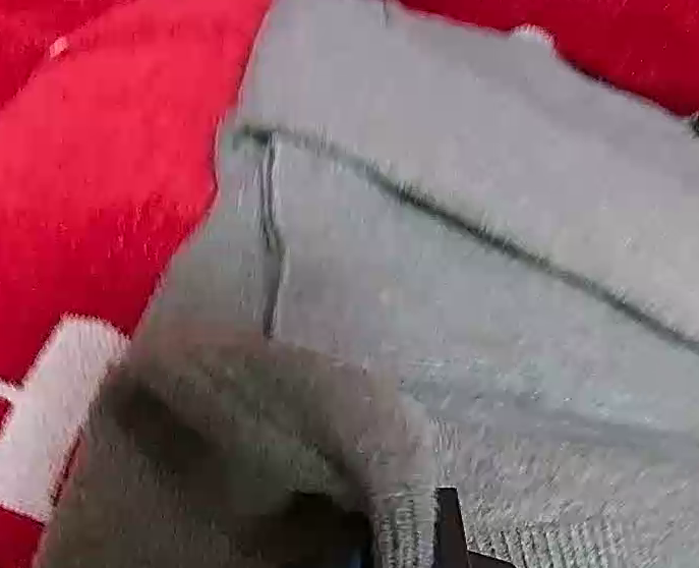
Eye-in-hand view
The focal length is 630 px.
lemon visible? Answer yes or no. No.
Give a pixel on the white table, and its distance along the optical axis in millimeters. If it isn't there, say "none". none
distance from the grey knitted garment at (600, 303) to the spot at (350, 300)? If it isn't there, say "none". ~89 mm.
